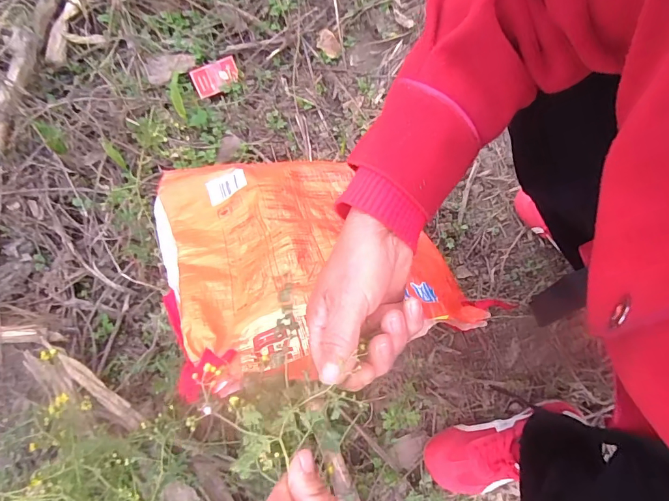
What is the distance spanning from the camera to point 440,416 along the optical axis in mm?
669

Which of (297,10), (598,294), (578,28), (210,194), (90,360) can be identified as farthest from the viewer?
(297,10)

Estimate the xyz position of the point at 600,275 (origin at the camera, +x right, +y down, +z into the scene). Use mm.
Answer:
(186, 18, 292)

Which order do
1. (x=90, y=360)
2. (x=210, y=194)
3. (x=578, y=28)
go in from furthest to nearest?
(x=90, y=360), (x=210, y=194), (x=578, y=28)

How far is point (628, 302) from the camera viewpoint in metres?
0.257

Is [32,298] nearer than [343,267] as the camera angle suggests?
No

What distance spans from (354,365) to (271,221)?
0.281m

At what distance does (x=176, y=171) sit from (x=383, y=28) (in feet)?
1.532

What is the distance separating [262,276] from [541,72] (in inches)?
12.27

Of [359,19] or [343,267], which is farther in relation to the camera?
[359,19]

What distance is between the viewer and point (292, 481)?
239 mm

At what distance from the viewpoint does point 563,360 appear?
643 mm

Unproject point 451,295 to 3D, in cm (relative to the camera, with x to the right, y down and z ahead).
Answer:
(13.4, 5.1, 47.8)

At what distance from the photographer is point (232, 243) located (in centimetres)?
52.3

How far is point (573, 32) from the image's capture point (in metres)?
0.261

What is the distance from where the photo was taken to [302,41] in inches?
29.68

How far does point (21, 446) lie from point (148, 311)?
25.2cm

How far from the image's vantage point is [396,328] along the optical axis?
10.93 inches

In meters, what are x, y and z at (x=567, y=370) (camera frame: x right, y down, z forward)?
(0.357, 0.184, 0.640)

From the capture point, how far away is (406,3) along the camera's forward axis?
2.580 feet

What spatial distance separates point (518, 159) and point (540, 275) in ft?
1.131

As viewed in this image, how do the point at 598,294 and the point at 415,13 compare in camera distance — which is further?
the point at 415,13

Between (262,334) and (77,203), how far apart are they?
457mm
